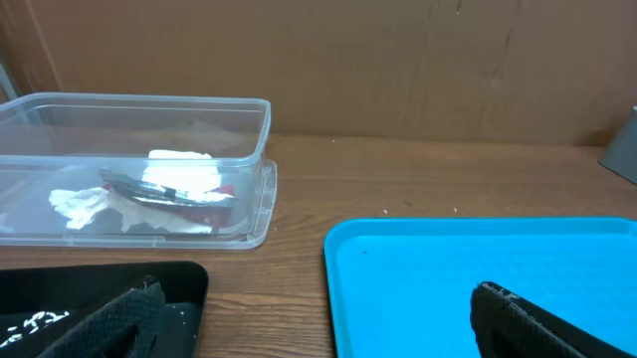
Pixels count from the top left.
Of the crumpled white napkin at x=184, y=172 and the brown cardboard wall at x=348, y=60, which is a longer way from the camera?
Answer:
the brown cardboard wall
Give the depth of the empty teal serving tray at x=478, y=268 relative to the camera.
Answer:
around 33.3 cm
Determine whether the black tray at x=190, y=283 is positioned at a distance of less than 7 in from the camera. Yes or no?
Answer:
no
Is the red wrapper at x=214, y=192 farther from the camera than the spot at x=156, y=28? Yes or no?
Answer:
no
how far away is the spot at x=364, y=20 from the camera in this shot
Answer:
around 52.2 cm
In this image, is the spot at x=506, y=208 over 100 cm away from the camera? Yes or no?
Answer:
no
